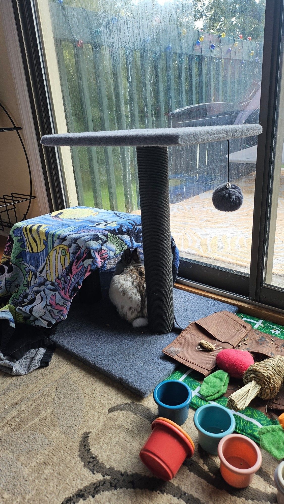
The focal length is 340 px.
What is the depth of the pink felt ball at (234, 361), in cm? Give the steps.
Edges: (216, 361), (253, 361)
True span ≈ 13.7 cm
Apparent span = 253 − 216 = 37 px
Distance from the camera = focal length × true span / apparent span = 340 × 13.7 / 37 = 125.9 cm
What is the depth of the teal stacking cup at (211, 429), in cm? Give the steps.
Edges: (215, 404), (215, 455)
True span ≈ 15.2 cm
Apparent span = 455 − 404 = 51 px
Distance from the camera = focal length × true span / apparent span = 340 × 15.2 / 51 = 101.3 cm
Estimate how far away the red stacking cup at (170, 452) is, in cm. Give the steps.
Edges: (181, 427), (147, 467)
True span ≈ 14.0 cm
Apparent span = √((181 − 147)² + (467 − 427)²) = 52 px
Distance from the camera = focal length × true span / apparent span = 340 × 14.0 / 52 = 91.5 cm
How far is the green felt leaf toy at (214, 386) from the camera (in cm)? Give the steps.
Edges: (201, 395), (229, 375)
True span ≈ 12.3 cm
Apparent span = √((229 − 201)² + (395 − 375)²) = 34 px
Distance from the camera = focal length × true span / apparent span = 340 × 12.3 / 34 = 123.0 cm
